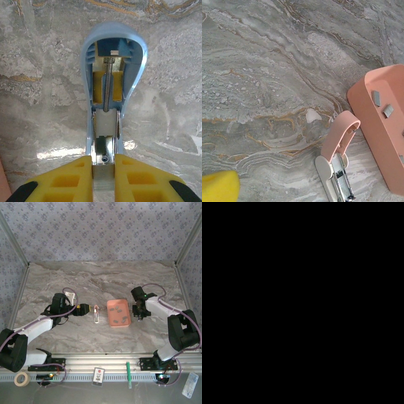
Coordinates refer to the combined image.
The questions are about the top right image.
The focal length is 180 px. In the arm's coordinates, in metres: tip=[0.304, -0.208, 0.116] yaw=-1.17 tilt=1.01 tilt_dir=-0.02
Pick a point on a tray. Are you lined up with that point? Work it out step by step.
Tray: pixel (370, 135)
Spot straight below the gripper: (269, 187)
Offset right in the picture: about 0.124 m
Offset up in the picture: about 0.069 m
Picture right, in the arm's axes = (cos(yaw), sin(yaw)) = (cos(-1.17), sin(-1.17)) = (0.390, -0.921)
Picture up, in the arm's axes = (-sin(yaw), cos(yaw)) = (0.921, 0.390)
Move = offset right * picture right + offset up * picture up = 0.124 * (0.390, -0.921) + 0.069 * (0.921, 0.390) = (0.112, -0.087) m
New position = tip + move = (0.304, -0.208) + (0.112, -0.087) = (0.416, -0.295) m
Length of the move = sqrt(0.112^2 + (-0.087)^2) = 0.142 m
Lined up (within 0.02 m)? 0.142 >= 0.02, so no
